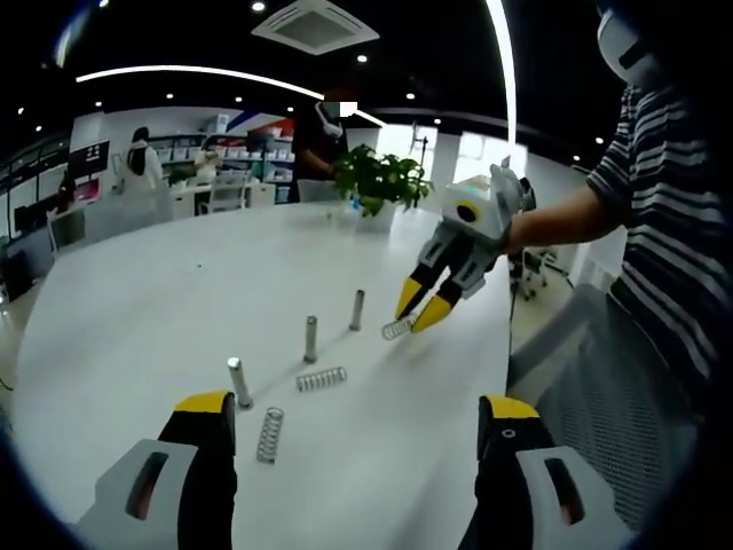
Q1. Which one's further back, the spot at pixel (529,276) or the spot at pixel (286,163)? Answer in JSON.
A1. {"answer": "spot at pixel (286,163)"}

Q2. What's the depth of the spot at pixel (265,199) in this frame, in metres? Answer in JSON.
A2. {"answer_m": 3.00}

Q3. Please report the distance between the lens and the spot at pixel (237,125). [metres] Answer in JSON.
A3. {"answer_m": 3.67}

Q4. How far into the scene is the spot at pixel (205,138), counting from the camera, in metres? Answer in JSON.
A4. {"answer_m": 3.34}

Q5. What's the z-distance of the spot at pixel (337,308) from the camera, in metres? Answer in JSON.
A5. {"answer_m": 0.38}

